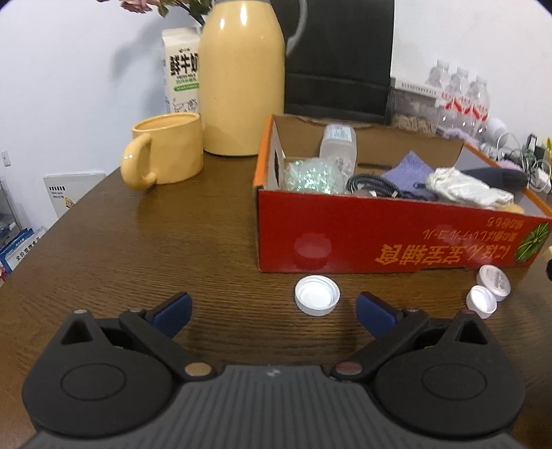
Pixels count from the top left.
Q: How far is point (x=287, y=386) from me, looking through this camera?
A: Roughly 5.3 centimetres.
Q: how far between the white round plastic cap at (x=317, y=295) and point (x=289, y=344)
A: Somewhere around 3.8 centimetres.
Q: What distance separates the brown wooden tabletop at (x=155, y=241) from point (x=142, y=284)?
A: 5.3 centimetres or so.
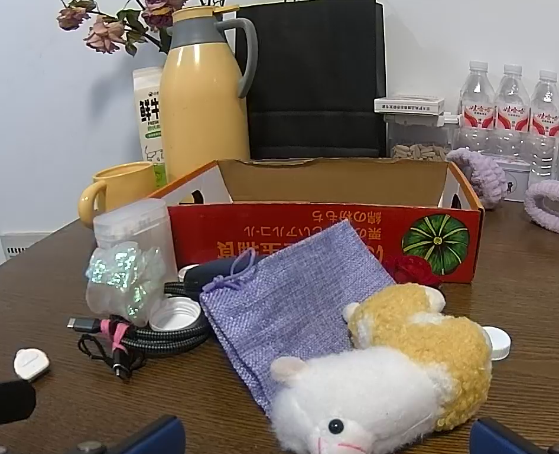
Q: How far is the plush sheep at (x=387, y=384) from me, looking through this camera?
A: Roughly 18.3 centimetres.
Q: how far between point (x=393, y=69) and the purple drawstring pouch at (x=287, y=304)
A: Somewhere around 63.9 centimetres.
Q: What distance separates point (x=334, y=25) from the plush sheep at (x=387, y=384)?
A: 63.0 centimetres or so.
